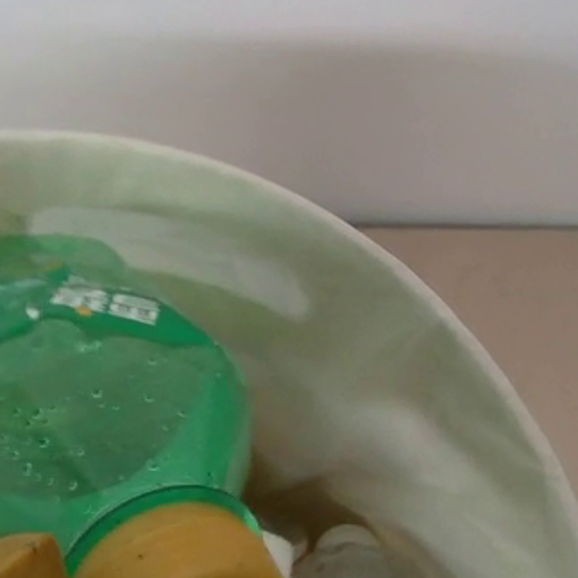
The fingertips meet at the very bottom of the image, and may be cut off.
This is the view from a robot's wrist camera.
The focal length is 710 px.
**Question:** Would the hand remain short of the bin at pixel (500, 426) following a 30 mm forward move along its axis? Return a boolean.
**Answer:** true

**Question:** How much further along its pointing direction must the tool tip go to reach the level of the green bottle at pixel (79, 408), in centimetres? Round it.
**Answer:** Roughly 4 cm ahead of the tips.

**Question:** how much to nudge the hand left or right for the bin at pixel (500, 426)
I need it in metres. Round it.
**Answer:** It's 0.03 m right.

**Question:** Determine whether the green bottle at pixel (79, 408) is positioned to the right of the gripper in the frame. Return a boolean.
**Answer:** false

